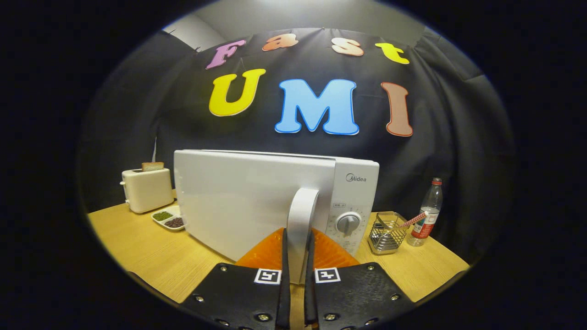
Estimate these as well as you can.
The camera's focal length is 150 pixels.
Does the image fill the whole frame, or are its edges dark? The edges are dark, with the view showing as a rounded fisheye shape surrounded by black.
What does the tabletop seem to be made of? Light-colored wood
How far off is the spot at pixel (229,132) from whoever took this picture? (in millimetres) I'd estimate 588 millimeters.
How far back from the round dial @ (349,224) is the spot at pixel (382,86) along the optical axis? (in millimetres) My estimate is 268 millimeters.
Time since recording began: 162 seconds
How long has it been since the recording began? 162 seconds
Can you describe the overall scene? A gripper with orange parts reaches toward the handle of a white microwave on a wooden table. A cream toaster and a small tray sit to the left, with a wire basket and a bottle to the right. Behind them, colorful letters spelling "Fast UMI" hang on a black curtain.
